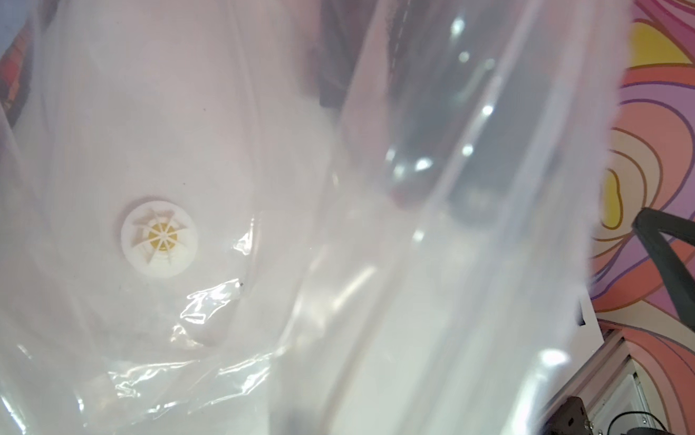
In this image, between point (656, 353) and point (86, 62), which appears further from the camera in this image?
point (656, 353)

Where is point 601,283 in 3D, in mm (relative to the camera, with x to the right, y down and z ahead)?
(453, 115, 713)

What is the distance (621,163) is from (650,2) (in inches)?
8.61

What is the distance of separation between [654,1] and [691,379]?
0.55m

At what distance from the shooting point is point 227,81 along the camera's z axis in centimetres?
31.6

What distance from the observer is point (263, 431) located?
0.885 feet

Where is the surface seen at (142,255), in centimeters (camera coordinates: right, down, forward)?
(-15.1, 2.7, 24.0)

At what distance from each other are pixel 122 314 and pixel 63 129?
13.0 cm

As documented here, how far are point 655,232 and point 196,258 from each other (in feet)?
1.10

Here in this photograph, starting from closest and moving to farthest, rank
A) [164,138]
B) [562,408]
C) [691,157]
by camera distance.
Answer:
1. [164,138]
2. [562,408]
3. [691,157]

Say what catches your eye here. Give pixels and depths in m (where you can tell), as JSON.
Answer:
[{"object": "valve", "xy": [159, 240], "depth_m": 0.249}, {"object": "vacuum bag", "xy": [172, 405]}]

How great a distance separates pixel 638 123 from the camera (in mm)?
638

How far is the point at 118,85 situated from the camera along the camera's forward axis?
25.6cm

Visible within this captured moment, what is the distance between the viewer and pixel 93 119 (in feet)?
0.79

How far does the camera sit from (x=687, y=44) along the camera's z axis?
0.58 metres

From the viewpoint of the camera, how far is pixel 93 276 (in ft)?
0.73

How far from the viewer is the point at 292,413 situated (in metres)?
0.28

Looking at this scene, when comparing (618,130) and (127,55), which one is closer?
(127,55)
